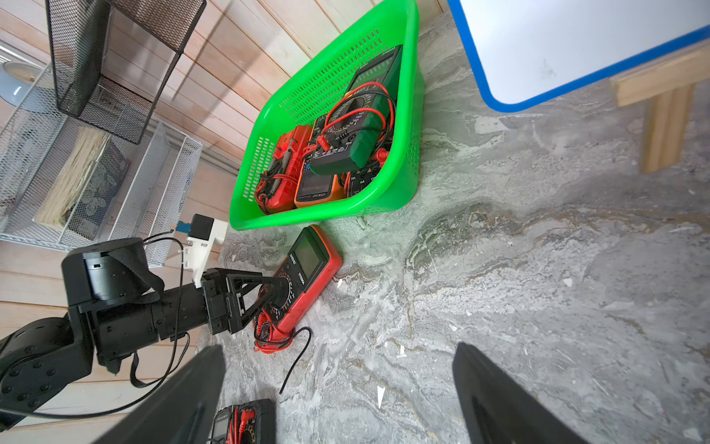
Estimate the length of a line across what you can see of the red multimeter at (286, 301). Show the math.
Physical size: about 18.8 cm
Opposite edges: (257, 346), (328, 237)
Size in the image = sqrt((328 - 257)^2 + (346 - 237)^2) = 130 px
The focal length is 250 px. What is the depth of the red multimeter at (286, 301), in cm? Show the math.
Distance = focal length * physical size / size in the image = 250 * 18.8 / 130 = 36.2 cm
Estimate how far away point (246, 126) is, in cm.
69.7
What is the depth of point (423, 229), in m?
0.292
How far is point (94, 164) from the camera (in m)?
0.505
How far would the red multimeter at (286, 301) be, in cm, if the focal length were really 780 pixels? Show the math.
Distance = focal length * physical size / size in the image = 780 * 18.8 / 130 = 112.8 cm
